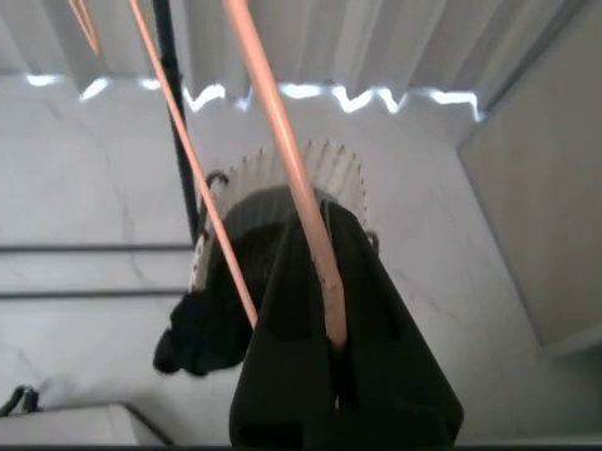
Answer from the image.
* **the spot at x=563, y=31 z distance from camera:** 1.18 m.
* **the spot at x=393, y=88–the spot at x=183, y=239 distance:** 1.00 m.
* **viewer distance to the spot at x=24, y=135:** 1.32 m.
